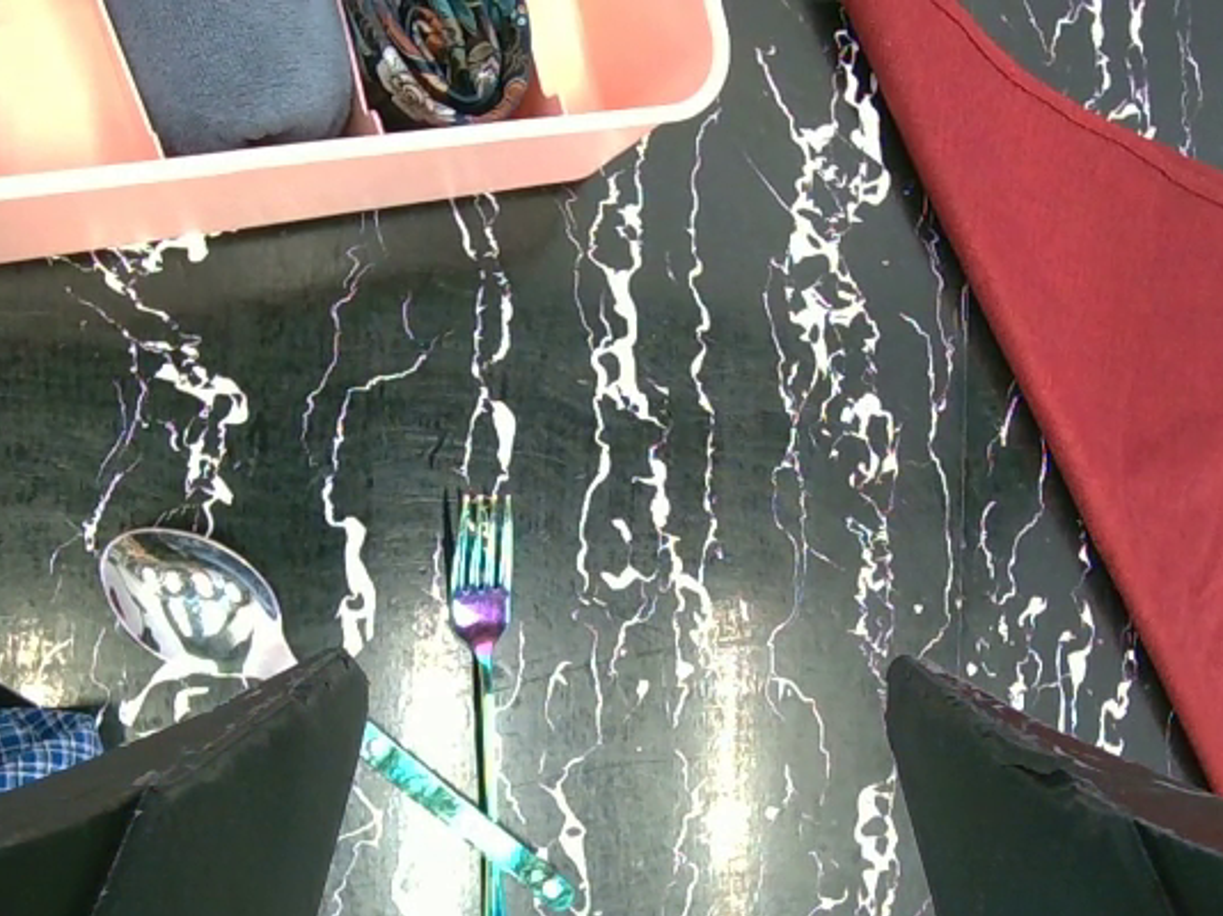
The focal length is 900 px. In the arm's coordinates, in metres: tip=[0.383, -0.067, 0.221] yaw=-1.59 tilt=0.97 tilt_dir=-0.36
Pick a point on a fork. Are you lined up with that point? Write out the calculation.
Fork: pixel (479, 582)
Spot straight below the gripper: (395, 617)
Gap right in the picture ~ 0.032 m
Gap up in the picture ~ 0.014 m
Picture right, in the arm's axes = (cos(yaw), sin(yaw)) = (cos(-1.59), sin(-1.59)) = (-0.019, -1.000)
Picture up, in the arm's axes = (-sin(yaw), cos(yaw)) = (1.000, -0.019)
Move = gap right * picture right + gap up * picture up = 0.032 * (-0.019, -1.000) + 0.014 * (1.000, -0.019) = (0.013, -0.032) m
Target = tip + move = (0.383, -0.067) + (0.013, -0.032) = (0.396, -0.099) m
Length of the move = sqrt(0.013**2 + (-0.032)**2) = 0.035 m
Lined up (within 0.02 m)? 0.035 >= 0.02, so no
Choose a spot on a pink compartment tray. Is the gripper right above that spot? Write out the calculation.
Pink compartment tray: pixel (51, 120)
Spot straight below the gripper: (395, 617)
Gap right in the picture ~ -0.114 m
Gap up in the picture ~ 0.163 m
Picture right, in the arm's axes = (cos(yaw), sin(yaw)) = (cos(-1.59), sin(-1.59)) = (-0.019, -1.000)
Picture up, in the arm's axes = (-sin(yaw), cos(yaw)) = (1.000, -0.019)
Move = gap right * picture right + gap up * picture up = -0.114 * (-0.019, -1.000) + 0.163 * (1.000, -0.019) = (0.165, 0.111) m
Target = tip + move = (0.383, -0.067) + (0.165, 0.111) = (0.548, 0.044) m
Length of the move = sqrt(0.165**2 + 0.111**2) = 0.199 m
Lined up (within 0.02 m)? 0.199 >= 0.02, so no
